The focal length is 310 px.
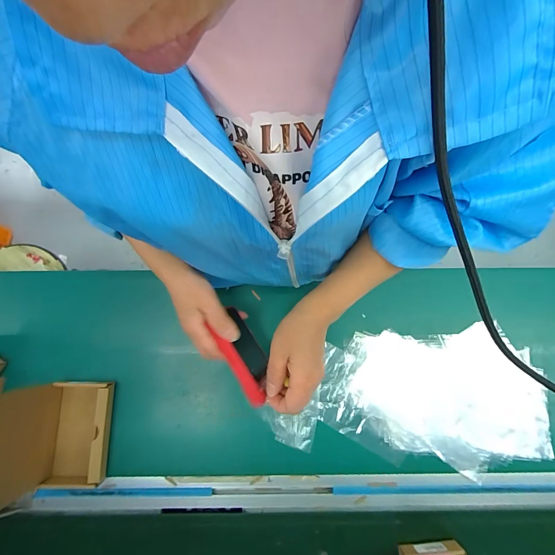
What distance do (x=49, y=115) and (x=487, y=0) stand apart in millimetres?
221

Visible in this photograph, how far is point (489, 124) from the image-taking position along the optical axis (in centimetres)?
15.2

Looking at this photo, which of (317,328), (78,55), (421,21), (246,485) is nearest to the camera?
(421,21)

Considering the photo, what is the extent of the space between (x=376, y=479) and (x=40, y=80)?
0.559 metres

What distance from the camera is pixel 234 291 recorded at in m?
0.486

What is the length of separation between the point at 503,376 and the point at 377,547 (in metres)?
0.304

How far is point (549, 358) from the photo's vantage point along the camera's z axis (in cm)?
51.2

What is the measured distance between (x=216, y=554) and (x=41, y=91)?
1.811ft

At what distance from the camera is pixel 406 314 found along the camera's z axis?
50.5 centimetres

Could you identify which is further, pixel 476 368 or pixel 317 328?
pixel 476 368

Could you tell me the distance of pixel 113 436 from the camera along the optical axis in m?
0.444

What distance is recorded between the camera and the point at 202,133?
0.171 meters

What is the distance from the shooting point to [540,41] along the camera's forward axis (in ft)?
0.424

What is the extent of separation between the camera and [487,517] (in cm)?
47.4

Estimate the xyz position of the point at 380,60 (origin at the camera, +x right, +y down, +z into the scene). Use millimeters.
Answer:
(46, -99, 143)

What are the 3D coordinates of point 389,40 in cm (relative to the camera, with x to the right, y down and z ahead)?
(4.8, -10.2, 13.5)

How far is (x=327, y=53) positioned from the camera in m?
0.155

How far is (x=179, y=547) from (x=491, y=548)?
17.29 inches

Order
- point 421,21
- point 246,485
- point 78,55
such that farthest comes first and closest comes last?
point 246,485 > point 78,55 > point 421,21

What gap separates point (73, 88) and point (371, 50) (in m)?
0.154

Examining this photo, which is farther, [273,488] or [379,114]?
[273,488]

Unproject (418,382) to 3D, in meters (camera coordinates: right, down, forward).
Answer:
(0.207, 0.155, 0.477)

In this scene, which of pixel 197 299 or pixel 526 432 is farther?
pixel 526 432
